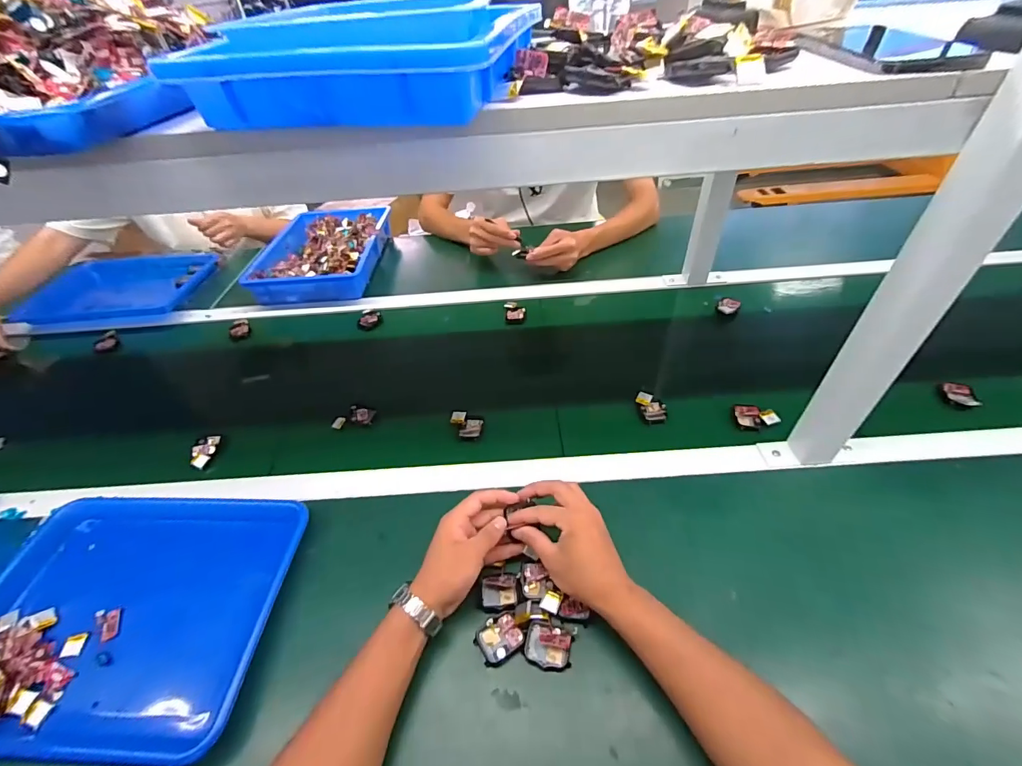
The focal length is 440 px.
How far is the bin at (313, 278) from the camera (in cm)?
99.3
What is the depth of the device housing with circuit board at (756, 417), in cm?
62.4
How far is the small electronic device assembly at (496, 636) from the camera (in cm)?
44.4
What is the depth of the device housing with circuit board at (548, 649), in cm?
43.3
